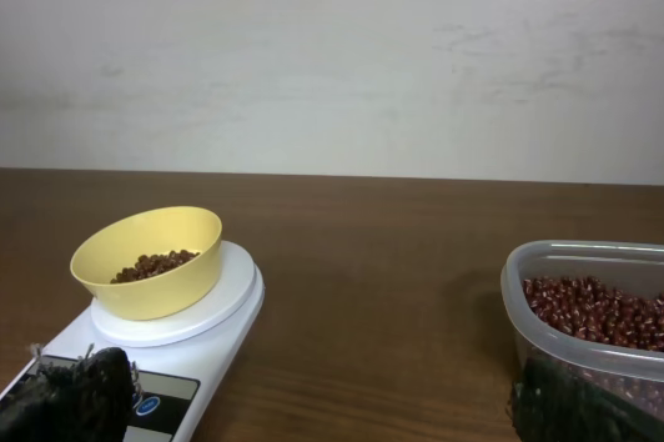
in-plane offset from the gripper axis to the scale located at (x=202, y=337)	10 centimeters left and 14 centimeters down
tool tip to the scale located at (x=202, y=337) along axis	18 centimeters
